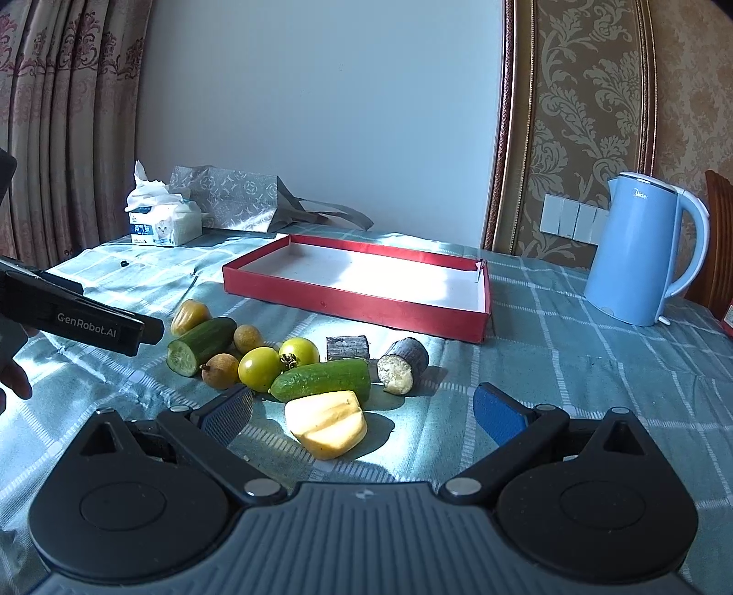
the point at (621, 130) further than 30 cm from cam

Yes.

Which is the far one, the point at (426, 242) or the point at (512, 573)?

point at (426, 242)

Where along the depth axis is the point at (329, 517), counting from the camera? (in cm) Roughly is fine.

5

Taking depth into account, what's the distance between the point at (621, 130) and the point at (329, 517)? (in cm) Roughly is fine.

90

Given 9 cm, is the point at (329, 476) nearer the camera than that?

No.

